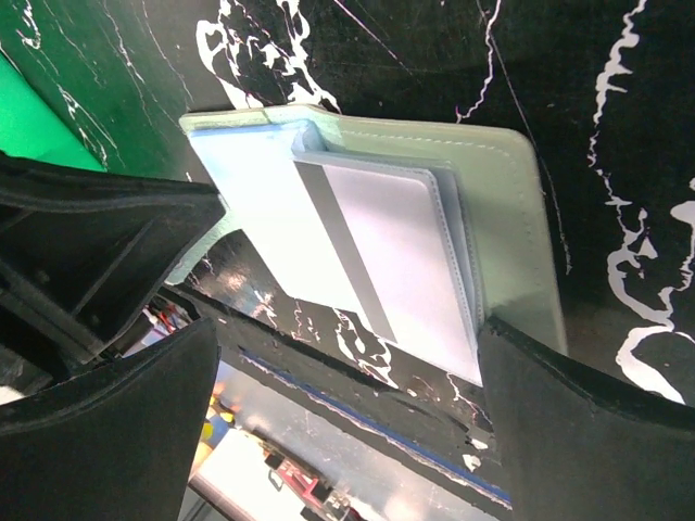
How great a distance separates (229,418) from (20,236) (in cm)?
70.2

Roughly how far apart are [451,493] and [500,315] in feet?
0.928

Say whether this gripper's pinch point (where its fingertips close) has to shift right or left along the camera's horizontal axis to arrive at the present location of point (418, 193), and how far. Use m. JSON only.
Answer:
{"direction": "right", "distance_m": 0.025}

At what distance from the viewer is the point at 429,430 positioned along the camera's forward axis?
0.316 meters

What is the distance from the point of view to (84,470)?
75 mm

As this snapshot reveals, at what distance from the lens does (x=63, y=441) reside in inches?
2.75

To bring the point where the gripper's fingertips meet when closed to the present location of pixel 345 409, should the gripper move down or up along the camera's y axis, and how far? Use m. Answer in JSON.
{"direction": "down", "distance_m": 0.104}

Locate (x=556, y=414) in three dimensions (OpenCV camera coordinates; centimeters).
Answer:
(4.1, 3.0, 9.1)

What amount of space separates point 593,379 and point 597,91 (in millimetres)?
60

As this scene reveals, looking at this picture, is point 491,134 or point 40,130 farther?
point 40,130

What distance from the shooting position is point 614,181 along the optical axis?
0.362ft

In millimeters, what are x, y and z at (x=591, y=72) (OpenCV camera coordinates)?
(50, -39, 96)

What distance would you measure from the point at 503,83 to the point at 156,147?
0.614ft

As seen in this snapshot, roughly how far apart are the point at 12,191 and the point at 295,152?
86mm

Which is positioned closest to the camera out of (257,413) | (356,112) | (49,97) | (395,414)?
(356,112)

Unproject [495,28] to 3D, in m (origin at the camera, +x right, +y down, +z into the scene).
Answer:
(0.032, -0.050, 0.101)

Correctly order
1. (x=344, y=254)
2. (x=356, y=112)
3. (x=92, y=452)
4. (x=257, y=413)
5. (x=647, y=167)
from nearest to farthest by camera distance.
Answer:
(x=92, y=452), (x=647, y=167), (x=356, y=112), (x=344, y=254), (x=257, y=413)

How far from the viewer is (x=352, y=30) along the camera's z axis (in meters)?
0.123

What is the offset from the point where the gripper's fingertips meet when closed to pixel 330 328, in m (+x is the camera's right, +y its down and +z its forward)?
(-0.004, 0.021, 0.128)

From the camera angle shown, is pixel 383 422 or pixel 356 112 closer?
pixel 356 112

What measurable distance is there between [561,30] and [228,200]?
0.149m

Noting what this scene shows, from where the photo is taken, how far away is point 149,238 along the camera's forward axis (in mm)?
196

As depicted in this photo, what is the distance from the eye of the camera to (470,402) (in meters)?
0.239

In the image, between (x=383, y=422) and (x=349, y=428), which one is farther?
(x=349, y=428)

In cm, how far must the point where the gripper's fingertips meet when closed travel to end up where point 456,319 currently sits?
4.3

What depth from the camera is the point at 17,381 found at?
156 millimetres

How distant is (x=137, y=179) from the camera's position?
0.193 metres
